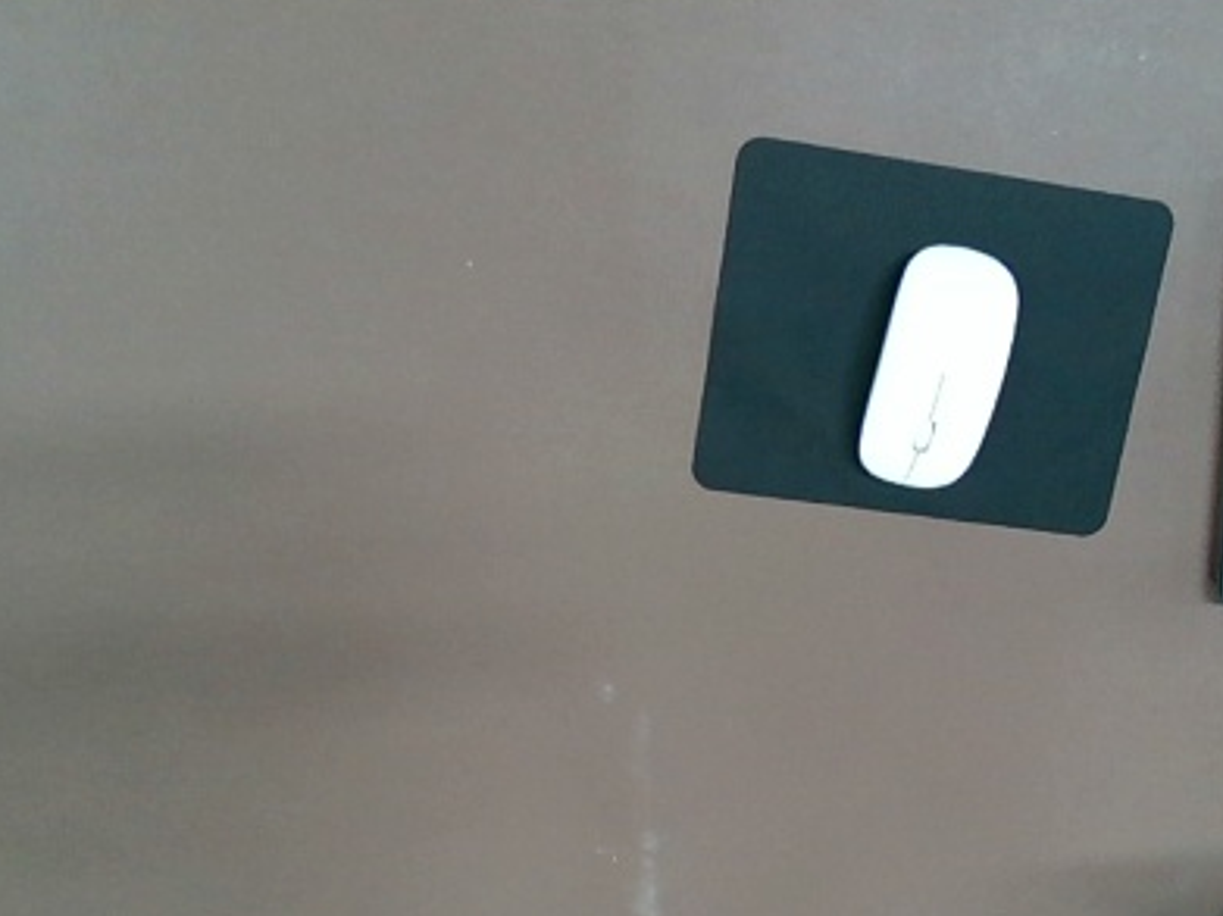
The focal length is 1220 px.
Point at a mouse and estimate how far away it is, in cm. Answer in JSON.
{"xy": [949, 339], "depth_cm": 55.2}
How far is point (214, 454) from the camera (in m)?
0.554
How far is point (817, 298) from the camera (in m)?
0.557
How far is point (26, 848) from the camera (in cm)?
59.6
